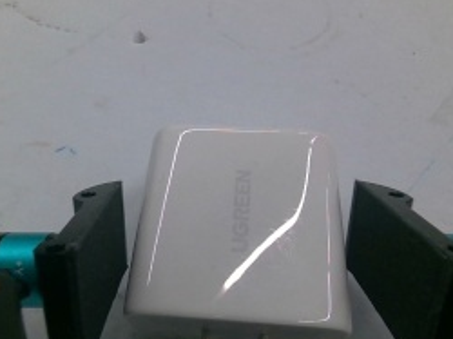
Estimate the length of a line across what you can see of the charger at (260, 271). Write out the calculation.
Real span ≈ 4.1 cm
Edge pixels: (131, 267), (344, 275)
Apparent span = √((344 - 131)² + (275 - 267)²) = 213 px
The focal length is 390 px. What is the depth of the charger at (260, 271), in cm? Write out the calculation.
Depth = focal length × real span / apparent span = 390 × 4.1 / 213 = 7.5 cm
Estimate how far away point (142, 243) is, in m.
0.078
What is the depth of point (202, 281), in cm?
8.4
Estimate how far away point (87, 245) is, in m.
0.074
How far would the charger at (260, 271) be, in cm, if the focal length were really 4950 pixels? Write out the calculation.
Depth = focal length × real span / apparent span = 4950 × 4.1 / 213 = 95.3 cm
